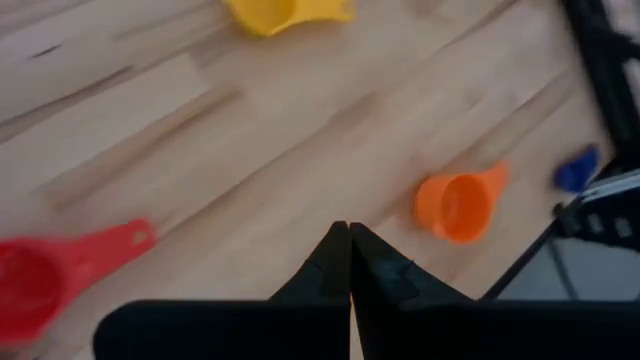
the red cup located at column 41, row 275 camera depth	27.1 centimeters.
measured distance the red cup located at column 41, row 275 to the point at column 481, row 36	57.0 centimeters.
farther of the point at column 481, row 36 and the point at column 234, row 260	The point at column 481, row 36.
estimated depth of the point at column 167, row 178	31.2 centimeters.
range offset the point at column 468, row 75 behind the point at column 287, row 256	8.3 centimeters.
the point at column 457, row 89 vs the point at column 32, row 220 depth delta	16.3 centimeters.
